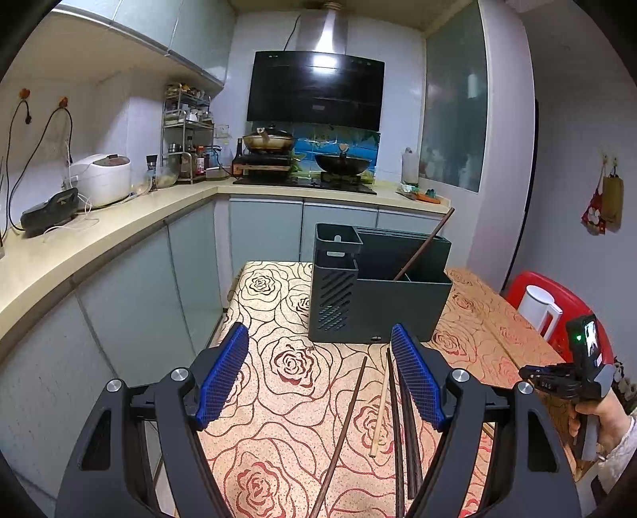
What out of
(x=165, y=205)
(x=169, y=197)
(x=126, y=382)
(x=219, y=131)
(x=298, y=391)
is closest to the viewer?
(x=298, y=391)

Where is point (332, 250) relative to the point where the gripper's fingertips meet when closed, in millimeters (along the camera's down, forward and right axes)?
(-51, 171, 18)

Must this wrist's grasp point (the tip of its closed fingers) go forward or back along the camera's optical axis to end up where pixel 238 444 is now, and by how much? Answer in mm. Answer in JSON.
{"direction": "forward", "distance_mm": 66}

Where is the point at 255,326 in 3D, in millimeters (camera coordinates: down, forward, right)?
(102, 383, -101)

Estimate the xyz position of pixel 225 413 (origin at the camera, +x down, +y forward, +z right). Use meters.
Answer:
(0.172, 0.230, -0.107)

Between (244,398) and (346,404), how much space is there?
123 mm

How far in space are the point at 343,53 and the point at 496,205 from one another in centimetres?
131.9

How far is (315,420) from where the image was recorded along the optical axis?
23.9cm

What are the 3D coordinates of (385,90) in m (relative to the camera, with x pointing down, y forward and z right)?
(-1.211, 1.354, 0.468)

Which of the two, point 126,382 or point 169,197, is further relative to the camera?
point 169,197

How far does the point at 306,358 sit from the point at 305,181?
1138 millimetres

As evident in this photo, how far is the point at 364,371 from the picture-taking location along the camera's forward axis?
31.3 centimetres

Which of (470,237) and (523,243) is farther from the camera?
(523,243)

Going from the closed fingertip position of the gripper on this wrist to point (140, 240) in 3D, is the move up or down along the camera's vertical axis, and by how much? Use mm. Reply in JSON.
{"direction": "up", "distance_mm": 102}

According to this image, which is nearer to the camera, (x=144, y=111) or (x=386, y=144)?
(x=144, y=111)

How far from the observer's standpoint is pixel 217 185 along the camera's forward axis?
111.4 centimetres

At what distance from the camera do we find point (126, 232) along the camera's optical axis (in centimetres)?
48.0

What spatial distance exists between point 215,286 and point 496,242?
1.454 metres

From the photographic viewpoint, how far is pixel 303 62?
45.96 inches

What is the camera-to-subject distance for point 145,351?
1.912 feet

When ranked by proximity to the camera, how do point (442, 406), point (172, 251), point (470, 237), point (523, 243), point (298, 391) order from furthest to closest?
point (523, 243) > point (470, 237) > point (172, 251) > point (298, 391) > point (442, 406)

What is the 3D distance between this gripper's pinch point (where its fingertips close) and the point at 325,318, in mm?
219

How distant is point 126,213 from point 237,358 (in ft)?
2.504

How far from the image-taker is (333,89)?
125.9 cm

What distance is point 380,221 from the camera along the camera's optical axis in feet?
3.888

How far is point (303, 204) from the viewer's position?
1147 millimetres

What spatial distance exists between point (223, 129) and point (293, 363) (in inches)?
66.05
